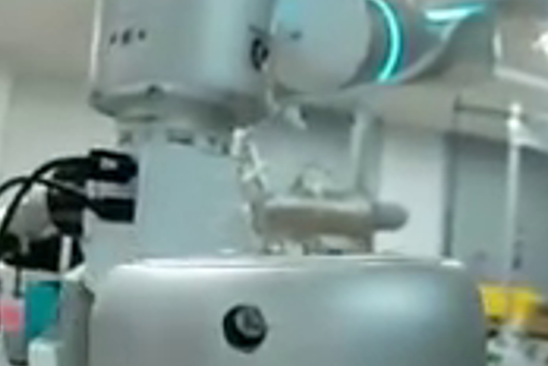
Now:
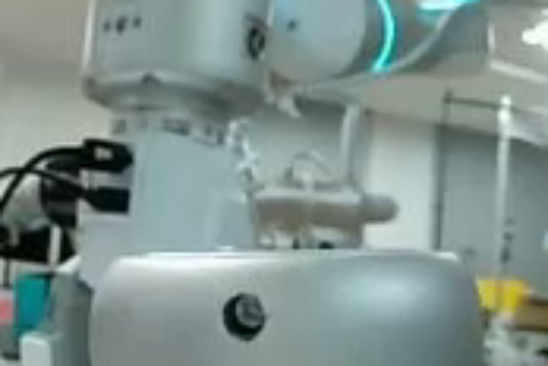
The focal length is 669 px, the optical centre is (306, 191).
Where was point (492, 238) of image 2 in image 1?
[503, 245]
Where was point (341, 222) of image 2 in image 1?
[351, 230]
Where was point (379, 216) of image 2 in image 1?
[389, 223]
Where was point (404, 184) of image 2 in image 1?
[414, 192]
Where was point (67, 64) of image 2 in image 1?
[75, 74]
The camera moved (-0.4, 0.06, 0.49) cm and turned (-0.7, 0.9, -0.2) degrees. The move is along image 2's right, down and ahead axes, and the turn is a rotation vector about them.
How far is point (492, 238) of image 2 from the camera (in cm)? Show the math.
In image 1: (503, 245)
Lens distortion: too large to triangulate
Estimated depth ≈ 478.8 cm
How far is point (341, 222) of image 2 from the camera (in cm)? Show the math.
In image 1: (351, 230)
Lens distortion: small
Without the rotation = (351, 230) rotated by (0.7, -0.9, 0.2) degrees = (340, 222)
Shift in x = 340 − 341 = -1 px, too small to triangulate
Estimated depth ≈ 199.5 cm
